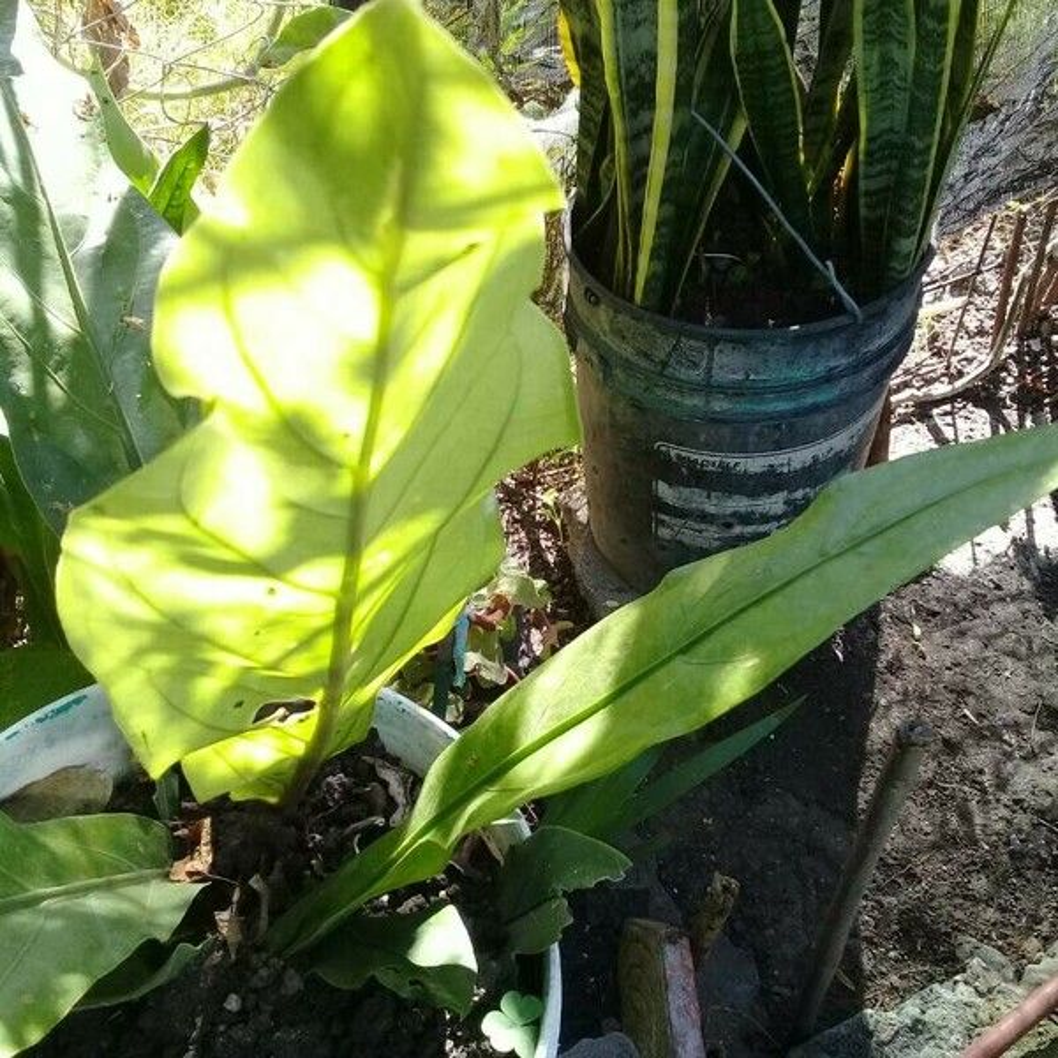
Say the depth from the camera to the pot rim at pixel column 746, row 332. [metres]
1.53

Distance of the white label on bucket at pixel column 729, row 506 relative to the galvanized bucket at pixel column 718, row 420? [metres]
0.12

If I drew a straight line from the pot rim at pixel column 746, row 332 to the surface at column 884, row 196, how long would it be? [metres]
0.18

